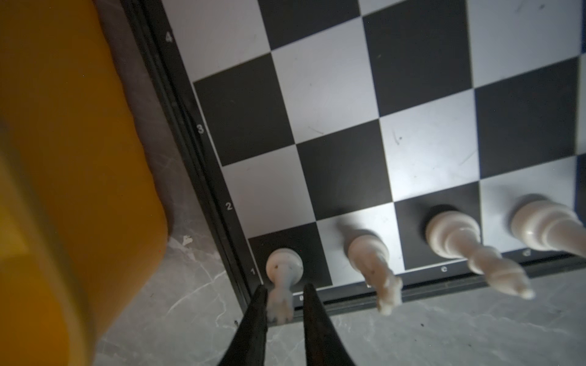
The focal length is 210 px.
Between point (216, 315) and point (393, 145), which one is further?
point (216, 315)

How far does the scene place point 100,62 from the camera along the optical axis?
0.302 feet

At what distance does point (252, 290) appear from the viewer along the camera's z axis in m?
0.110

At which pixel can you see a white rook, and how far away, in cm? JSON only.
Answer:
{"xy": [284, 268], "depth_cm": 9.6}

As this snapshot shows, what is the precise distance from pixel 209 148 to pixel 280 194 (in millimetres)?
37

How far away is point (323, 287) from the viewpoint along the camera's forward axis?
106 millimetres

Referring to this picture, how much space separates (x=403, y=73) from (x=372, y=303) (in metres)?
0.101

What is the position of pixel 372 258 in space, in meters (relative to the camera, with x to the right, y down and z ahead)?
(0.035, 0.030, 0.083)

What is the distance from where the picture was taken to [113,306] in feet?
0.257

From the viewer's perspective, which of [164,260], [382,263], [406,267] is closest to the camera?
[382,263]

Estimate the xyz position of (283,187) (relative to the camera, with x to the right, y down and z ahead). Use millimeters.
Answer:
(-1, 3, 94)

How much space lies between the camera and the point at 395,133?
8.5cm

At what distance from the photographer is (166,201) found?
0.122 m

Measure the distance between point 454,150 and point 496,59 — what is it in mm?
33

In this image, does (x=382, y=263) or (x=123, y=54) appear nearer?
(x=382, y=263)

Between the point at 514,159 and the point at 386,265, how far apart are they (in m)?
0.068

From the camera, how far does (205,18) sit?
0.080 metres

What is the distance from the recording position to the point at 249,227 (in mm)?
101
